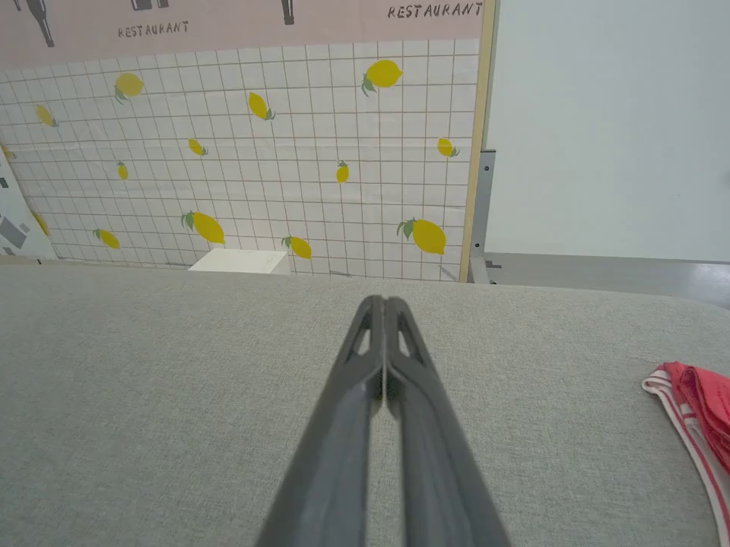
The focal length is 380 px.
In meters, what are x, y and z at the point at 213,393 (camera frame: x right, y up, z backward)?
(-0.114, -0.091, -0.287)

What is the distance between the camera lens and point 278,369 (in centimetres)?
30.6

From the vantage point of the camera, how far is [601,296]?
0.405 meters

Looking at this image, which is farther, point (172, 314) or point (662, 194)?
point (662, 194)

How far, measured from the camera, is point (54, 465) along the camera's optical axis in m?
0.239

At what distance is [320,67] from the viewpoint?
77.7 centimetres

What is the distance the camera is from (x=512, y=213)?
1.024 m

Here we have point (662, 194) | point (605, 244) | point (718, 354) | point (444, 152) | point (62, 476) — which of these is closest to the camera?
point (62, 476)

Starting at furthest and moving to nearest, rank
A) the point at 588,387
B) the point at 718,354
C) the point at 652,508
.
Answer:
the point at 718,354 > the point at 588,387 > the point at 652,508

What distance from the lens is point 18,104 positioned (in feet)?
3.115

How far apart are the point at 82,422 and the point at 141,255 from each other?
995mm

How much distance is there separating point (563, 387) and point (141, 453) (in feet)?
0.982

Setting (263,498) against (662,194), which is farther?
(662,194)

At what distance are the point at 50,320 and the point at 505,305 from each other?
47.3cm

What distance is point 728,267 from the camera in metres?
0.975

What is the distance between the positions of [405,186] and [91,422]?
2.406 feet

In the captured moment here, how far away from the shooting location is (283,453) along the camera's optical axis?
9.48 inches

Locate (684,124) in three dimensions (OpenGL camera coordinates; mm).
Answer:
(744, 348, -838)

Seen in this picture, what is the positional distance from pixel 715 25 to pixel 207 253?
132.0cm

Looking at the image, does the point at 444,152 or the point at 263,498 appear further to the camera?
the point at 444,152

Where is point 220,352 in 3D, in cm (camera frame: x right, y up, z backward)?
(-12.5, -6.8, -32.9)

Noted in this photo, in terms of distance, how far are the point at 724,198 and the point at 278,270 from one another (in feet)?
3.723

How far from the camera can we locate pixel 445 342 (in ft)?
1.082
